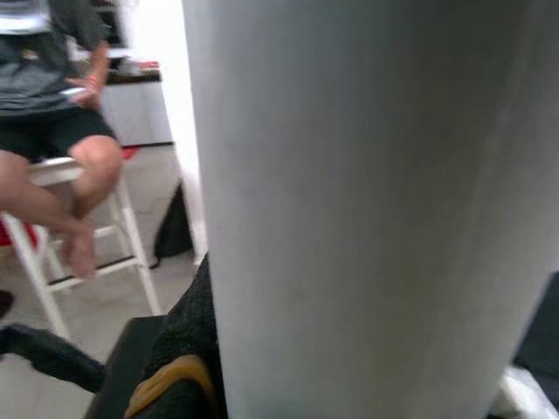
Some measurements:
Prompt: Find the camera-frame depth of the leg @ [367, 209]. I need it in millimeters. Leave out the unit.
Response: 43

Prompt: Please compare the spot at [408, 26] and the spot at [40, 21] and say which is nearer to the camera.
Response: spot at [408, 26]

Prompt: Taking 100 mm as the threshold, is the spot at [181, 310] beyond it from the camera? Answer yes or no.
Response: no

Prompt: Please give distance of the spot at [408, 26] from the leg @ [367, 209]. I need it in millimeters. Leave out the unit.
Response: 20

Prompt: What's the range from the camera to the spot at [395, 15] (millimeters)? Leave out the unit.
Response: 35

